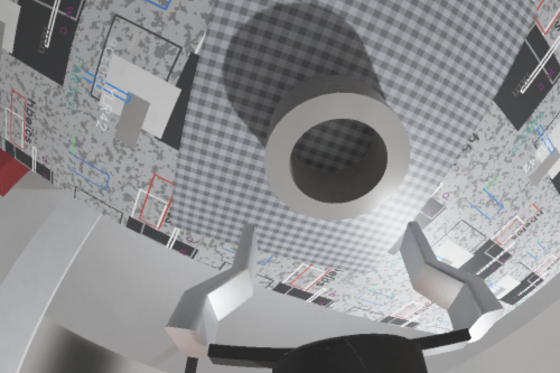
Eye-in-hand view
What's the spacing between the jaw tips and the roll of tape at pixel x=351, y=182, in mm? The fingertips are 115 millimeters from the roll of tape at pixel x=351, y=182.
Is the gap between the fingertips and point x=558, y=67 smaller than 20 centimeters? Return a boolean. false
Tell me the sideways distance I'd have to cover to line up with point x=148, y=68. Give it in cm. 14.7 centimeters to the left, roughly.
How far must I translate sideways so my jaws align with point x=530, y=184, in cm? About 28.5 centimeters to the right, I think.
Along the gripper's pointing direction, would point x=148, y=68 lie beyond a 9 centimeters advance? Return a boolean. true
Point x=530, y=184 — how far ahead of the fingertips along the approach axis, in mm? 132 millimeters along the approach axis.
